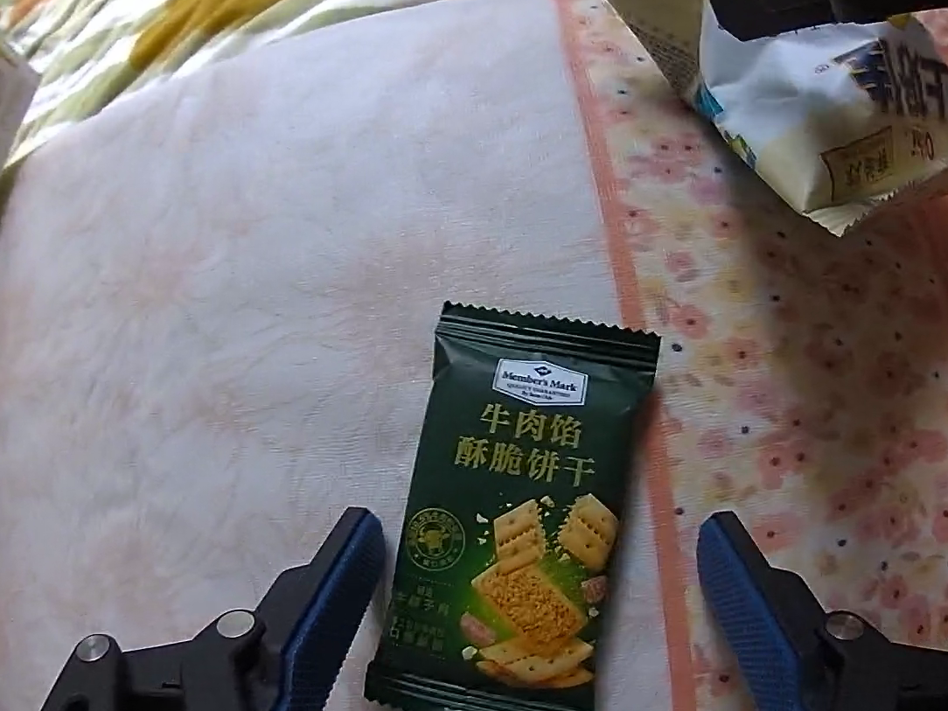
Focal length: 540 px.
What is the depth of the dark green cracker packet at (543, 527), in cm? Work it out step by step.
Real span ≈ 4.9 cm
Endpoints: (407, 505), (618, 540)
Span in the image = √((618 − 407)² + (540 − 505)²) = 214 px
Distance from the camera = focal length × real span / span in the image = 540 × 4.9 / 214 = 12.4 cm
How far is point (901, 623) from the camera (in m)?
0.116
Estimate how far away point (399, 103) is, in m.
0.174
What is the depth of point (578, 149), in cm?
16.1
